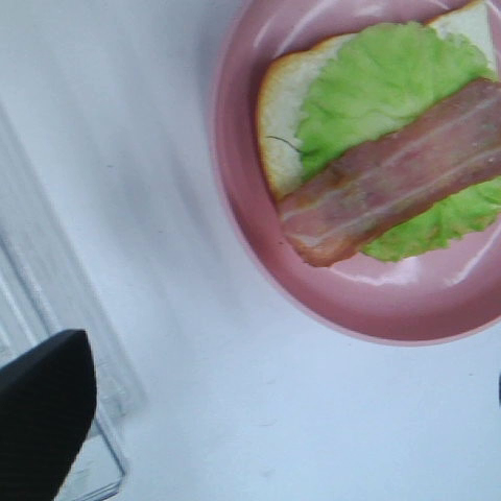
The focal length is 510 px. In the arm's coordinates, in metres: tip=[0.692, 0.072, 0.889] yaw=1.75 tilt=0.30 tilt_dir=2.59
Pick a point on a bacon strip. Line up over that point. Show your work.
Bacon strip: pixel (387, 180)
Spot straight below the gripper: (233, 245)
Error right in the image ≈ 0.073 m
Error up in the image ≈ 0.037 m
Image right, in the arm's axes = (cos(yaw), sin(yaw)) = (cos(1.75), sin(1.75)) = (-0.178, 0.984)
Image up, in the arm's axes = (-sin(yaw), cos(yaw)) = (-0.984, -0.178)
Move = error right * image right + error up * image up = 0.073 * (-0.178, 0.984) + 0.037 * (-0.984, -0.178) = (-0.049, 0.065) m
Target = tip + move = (0.692, 0.072) + (-0.049, 0.065) = (0.643, 0.137) m
Distance to move = sqrt((-0.049)^2 + 0.065^2) = 0.081 m
Already lined up (within 0.02 m)? 0.081 >= 0.02, so no
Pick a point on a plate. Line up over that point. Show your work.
Plate: pixel (436, 296)
Spot straight below the gripper: (233, 245)
Error right in the image ≈ 0.113 m
Error up in the image ≈ -0.030 m
Image right, in the arm's axes = (cos(yaw), sin(yaw)) = (cos(1.75), sin(1.75)) = (-0.178, 0.984)
Image up, in the arm's axes = (-sin(yaw), cos(yaw)) = (-0.984, -0.178)
Move = error right * image right + error up * image up = 0.113 * (-0.178, 0.984) + (-0.030) * (-0.984, -0.178) = (0.009, 0.117) m
Target = tip + move = (0.692, 0.072) + (0.009, 0.117) = (0.701, 0.189) m
Distance to move = sqrt(0.009^2 + 0.117^2) = 0.117 m
Already lined up (within 0.02 m)? 0.117 >= 0.02, so no
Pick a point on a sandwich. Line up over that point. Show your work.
Sandwich: pixel (387, 135)
Spot straight below the gripper: (233, 245)
Error right in the image ≈ 0.074 m
Error up in the image ≈ 0.059 m
Image right, in the arm's axes = (cos(yaw), sin(yaw)) = (cos(1.75), sin(1.75)) = (-0.178, 0.984)
Image up, in the arm's axes = (-sin(yaw), cos(yaw)) = (-0.984, -0.178)
Move = error right * image right + error up * image up = 0.074 * (-0.178, 0.984) + 0.059 * (-0.984, -0.178) = (-0.071, 0.062) m
Target = tip + move = (0.692, 0.072) + (-0.071, 0.062) = (0.621, 0.134) m
Distance to move = sqrt((-0.071)^2 + 0.062^2) = 0.094 m
Already lined up (within 0.02 m)? 0.094 >= 0.02, so no
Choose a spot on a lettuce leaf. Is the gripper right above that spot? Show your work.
Lettuce leaf: pixel (395, 70)
Spot straight below the gripper: (233, 245)
Error right in the image ≈ 0.076 m
Error up in the image ≈ 0.090 m
Image right, in the arm's axes = (cos(yaw), sin(yaw)) = (cos(1.75), sin(1.75)) = (-0.178, 0.984)
Image up, in the arm's axes = (-sin(yaw), cos(yaw)) = (-0.984, -0.178)
Move = error right * image right + error up * image up = 0.076 * (-0.178, 0.984) + 0.090 * (-0.984, -0.178) = (-0.102, 0.059) m
Target = tip + move = (0.692, 0.072) + (-0.102, 0.059) = (0.590, 0.131) m
Distance to move = sqrt((-0.102)^2 + 0.059^2) = 0.118 m
Lined up (within 0.02 m)? 0.118 >= 0.02, so no
